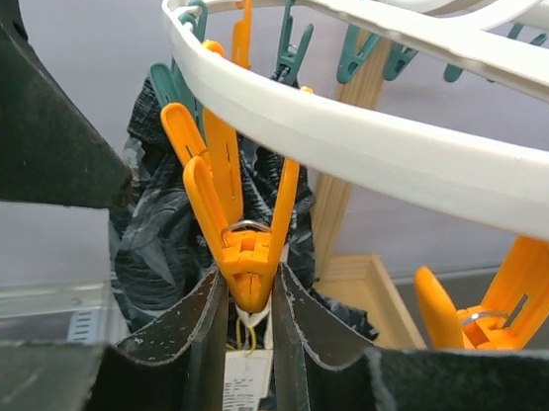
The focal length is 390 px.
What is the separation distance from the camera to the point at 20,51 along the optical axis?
0.12 metres

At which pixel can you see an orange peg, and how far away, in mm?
(246, 260), 122 mm

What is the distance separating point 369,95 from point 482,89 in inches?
8.09

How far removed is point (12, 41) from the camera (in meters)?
0.12

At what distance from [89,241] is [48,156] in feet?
1.60

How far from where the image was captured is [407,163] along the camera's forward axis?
3.38 inches

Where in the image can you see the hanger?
[390, 146]

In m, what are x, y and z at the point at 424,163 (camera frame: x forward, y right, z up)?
(0.084, 0.032, 0.009)

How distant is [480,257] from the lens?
0.77 metres

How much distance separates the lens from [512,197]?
78mm

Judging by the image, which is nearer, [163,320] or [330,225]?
[163,320]

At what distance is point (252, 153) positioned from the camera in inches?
13.89

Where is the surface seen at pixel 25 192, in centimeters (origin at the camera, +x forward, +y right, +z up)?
(11.7, -7.8, 0.4)

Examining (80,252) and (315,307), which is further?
(80,252)

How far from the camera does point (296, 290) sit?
110mm

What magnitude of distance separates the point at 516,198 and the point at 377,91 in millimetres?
409

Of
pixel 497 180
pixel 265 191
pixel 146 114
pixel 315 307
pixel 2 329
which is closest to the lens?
pixel 497 180

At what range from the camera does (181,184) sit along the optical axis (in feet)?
1.00

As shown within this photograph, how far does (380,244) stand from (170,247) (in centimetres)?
46.8
